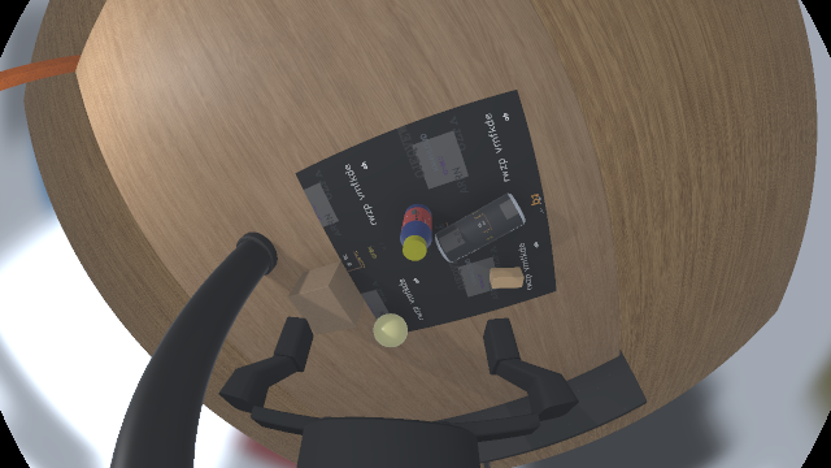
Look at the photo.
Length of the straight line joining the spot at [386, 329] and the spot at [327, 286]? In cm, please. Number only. 14.1
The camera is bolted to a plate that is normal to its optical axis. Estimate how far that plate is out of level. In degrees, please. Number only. 27
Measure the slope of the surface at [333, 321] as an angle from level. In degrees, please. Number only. 0
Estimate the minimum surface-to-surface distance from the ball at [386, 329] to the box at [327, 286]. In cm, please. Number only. 3.8
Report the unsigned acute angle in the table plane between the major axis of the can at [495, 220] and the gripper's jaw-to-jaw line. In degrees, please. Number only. 33
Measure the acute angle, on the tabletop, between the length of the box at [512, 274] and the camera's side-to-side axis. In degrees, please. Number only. 2
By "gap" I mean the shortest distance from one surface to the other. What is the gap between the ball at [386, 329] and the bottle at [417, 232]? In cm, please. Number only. 17.6
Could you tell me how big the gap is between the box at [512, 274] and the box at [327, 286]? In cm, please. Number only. 24.1
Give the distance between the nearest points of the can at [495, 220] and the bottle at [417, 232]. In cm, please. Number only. 1.2
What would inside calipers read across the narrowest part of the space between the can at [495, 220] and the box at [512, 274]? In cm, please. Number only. 6.6
